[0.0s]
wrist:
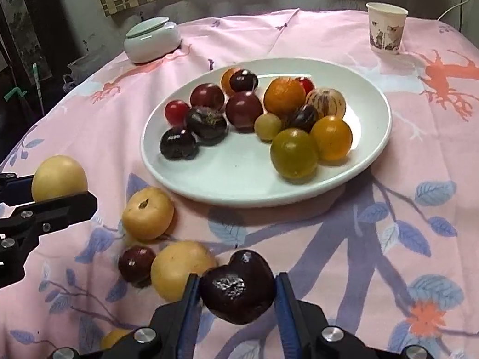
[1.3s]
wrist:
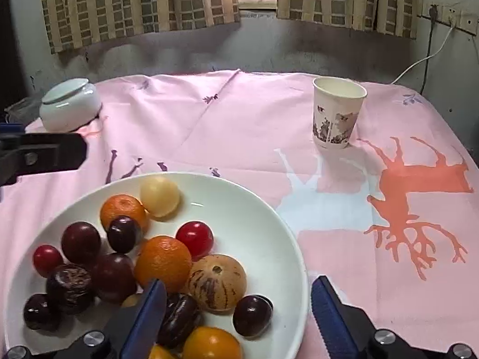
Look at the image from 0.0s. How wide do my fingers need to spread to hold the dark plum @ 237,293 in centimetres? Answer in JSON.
{"result_cm": 3.2}
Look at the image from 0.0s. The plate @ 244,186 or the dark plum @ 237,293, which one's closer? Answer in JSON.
{"result": "dark plum"}
